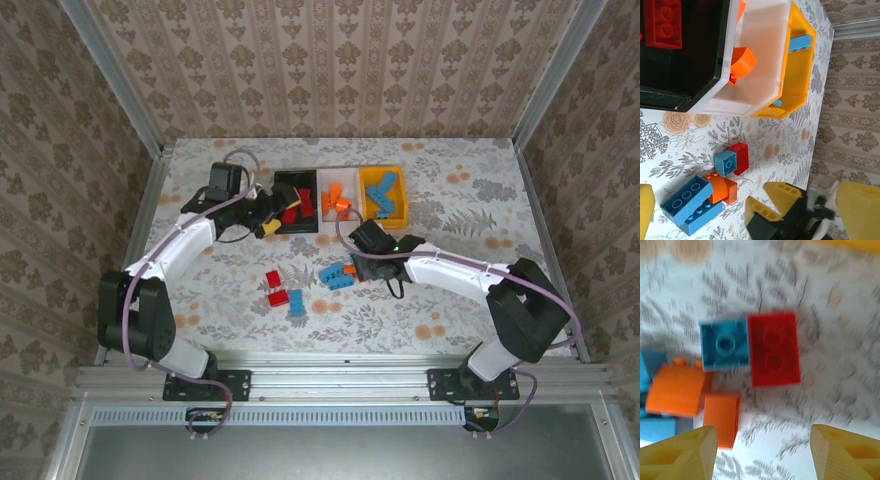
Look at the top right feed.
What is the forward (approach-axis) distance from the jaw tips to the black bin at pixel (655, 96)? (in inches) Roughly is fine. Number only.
4
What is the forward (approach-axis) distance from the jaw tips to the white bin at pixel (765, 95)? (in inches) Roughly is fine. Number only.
8
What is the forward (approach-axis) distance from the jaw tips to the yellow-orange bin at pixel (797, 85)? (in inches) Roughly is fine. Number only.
12
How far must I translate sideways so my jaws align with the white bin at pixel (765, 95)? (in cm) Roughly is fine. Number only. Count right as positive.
3
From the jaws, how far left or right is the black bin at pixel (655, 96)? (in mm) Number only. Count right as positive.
-83
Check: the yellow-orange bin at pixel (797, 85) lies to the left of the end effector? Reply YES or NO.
NO
